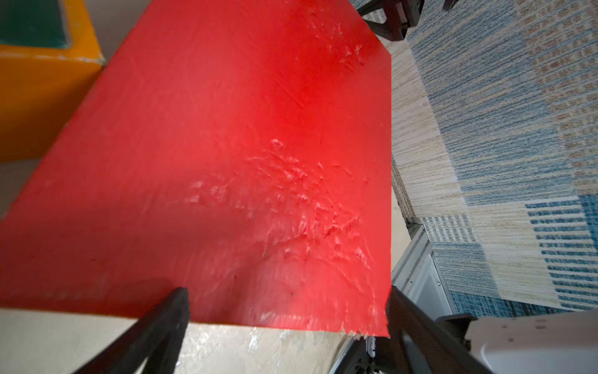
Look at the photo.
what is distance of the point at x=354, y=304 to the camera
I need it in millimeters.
153 millimeters
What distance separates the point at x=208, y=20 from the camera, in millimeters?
132 millimeters
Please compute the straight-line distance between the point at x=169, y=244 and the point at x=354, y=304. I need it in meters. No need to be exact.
0.13 meters
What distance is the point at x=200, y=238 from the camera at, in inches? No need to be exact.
4 inches
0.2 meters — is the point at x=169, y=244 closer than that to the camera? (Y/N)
Y
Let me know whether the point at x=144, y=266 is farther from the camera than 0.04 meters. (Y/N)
Y
